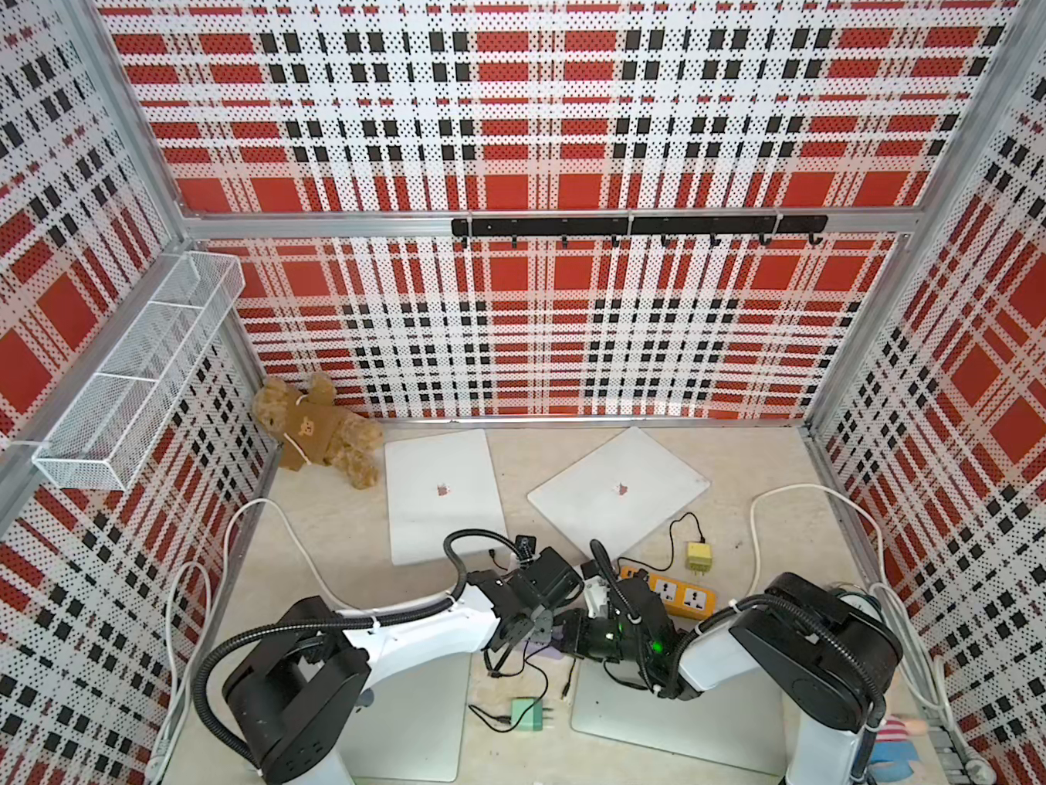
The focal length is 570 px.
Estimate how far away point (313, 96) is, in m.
0.784
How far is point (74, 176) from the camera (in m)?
0.717
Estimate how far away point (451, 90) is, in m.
0.781
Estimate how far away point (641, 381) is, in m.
1.225
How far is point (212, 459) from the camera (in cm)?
103.9
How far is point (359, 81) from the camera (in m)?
0.772
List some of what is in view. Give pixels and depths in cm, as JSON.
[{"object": "white wire mesh shelf", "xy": [99, 440], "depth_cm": 69.5}, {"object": "brown teddy bear", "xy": [309, 426], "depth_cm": 111.5}, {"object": "black hook rail", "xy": [614, 228], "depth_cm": 90.0}]
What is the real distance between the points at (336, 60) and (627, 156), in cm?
42.3
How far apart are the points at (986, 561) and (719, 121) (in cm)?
74.6
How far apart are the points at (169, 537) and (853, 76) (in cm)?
121.3
